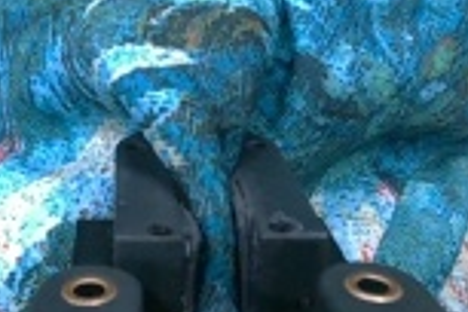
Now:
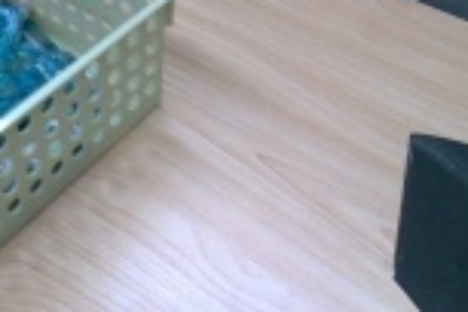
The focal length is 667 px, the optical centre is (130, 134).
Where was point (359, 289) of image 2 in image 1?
out of view
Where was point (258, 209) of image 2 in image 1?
out of view
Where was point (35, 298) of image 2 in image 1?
out of view
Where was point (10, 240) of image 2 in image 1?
out of view
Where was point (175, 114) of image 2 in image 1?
out of view
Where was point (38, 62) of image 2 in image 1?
out of view
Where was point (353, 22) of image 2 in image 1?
out of view
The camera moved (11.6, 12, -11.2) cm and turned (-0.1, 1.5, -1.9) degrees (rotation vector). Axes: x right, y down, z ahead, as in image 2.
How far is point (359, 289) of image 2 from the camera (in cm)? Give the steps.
In image 1: out of view, so can't triangulate
Depth by eye ≈ 31.2 cm
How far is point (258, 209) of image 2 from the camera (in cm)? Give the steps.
In image 1: out of view, so can't triangulate
Depth by eye ≈ 34.4 cm
